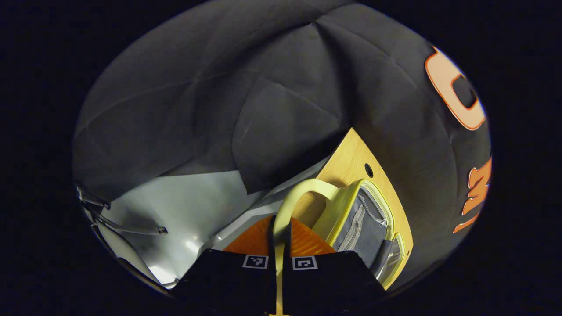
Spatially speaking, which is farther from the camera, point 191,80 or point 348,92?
point 348,92

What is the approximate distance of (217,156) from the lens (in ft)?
2.367

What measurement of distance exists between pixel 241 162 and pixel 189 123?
418 mm

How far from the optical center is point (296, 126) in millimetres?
599

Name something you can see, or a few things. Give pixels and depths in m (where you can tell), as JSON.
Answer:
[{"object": "grey floor", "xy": [184, 215], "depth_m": 0.596}, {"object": "zipped mesh pocket", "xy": [364, 224]}]

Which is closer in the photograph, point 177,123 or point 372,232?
point 372,232

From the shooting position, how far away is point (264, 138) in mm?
659

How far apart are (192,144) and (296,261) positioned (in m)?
0.643

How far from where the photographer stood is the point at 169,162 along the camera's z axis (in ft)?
1.659

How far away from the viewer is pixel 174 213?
0.564 m

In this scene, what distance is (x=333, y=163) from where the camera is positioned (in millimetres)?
325

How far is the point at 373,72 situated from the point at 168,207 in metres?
1.157

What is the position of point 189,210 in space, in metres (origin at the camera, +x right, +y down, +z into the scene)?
(-0.512, 0.314, 0.629)

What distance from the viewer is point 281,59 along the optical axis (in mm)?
371

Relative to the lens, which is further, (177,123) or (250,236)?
(177,123)

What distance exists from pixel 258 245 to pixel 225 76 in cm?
48.4

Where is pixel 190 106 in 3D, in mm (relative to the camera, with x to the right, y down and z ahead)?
(-295, -202, 357)

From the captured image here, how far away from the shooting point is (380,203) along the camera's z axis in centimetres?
25.2
